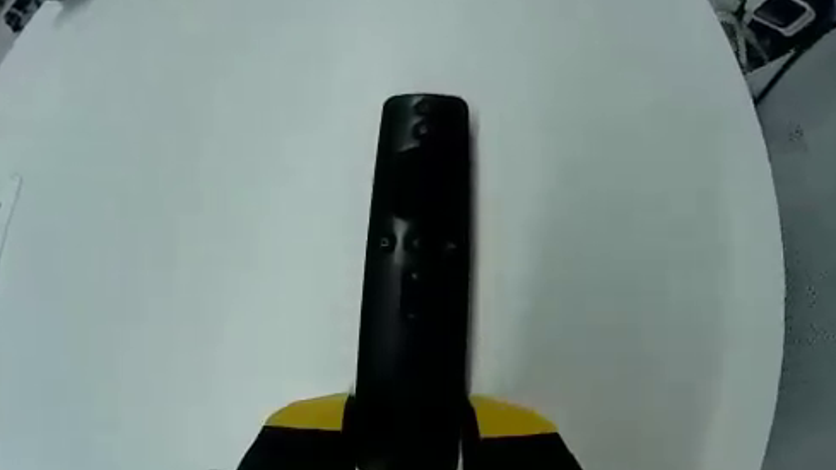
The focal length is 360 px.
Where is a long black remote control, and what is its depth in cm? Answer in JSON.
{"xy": [407, 409], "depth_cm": 10.2}
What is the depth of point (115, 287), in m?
0.137
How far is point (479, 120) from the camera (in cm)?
15.8
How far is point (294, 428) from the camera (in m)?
0.076
